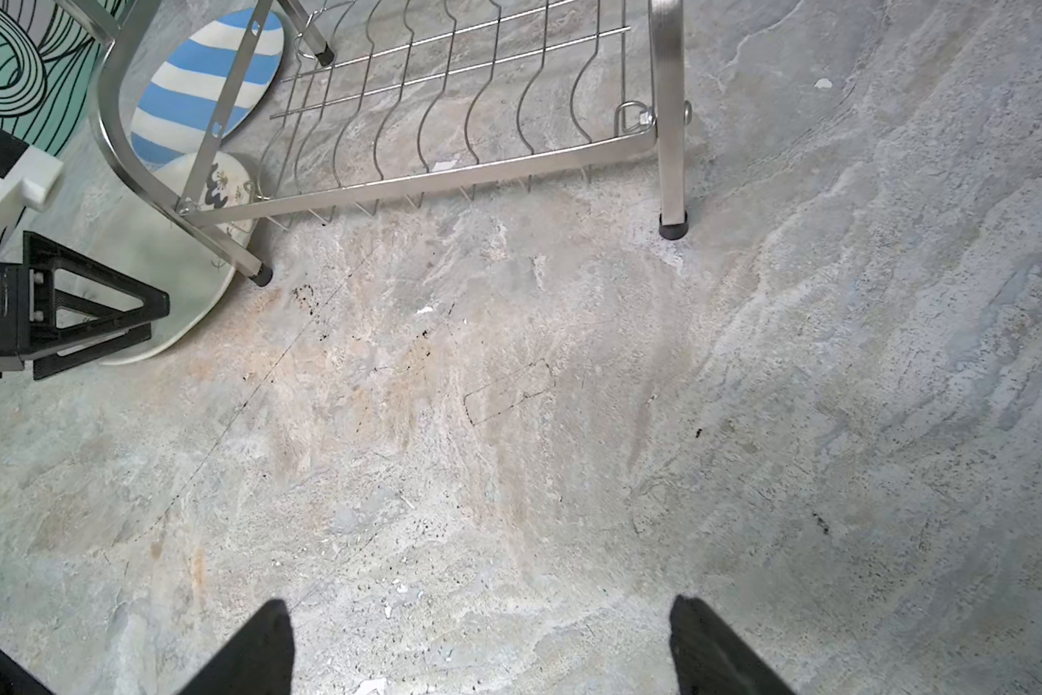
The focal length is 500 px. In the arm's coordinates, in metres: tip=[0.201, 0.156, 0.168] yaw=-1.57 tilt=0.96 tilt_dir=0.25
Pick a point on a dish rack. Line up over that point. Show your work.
Dish rack: pixel (475, 68)
Going straight down, the gripper lands at: (590, 607)
Gap right in the image ≈ -0.054 m
Gap up in the image ≈ 0.368 m
Image right, in the arm's axes = (cos(yaw), sin(yaw)) = (cos(-1.57), sin(-1.57)) = (0.001, -1.000)
Image up, in the arm's axes = (-sin(yaw), cos(yaw)) = (1.000, 0.001)
Move = gap right × image right + gap up × image up = -0.054 × (0.001, -1.000) + 0.368 × (1.000, 0.001) = (0.368, 0.054) m
Target = tip + move = (0.201, 0.156) + (0.368, 0.054) = (0.569, 0.210) m
Length of the move = √(0.368² + 0.054²) = 0.372 m
Lined up before moving (within 0.02 m)? 0.372 ≥ 0.02, so no
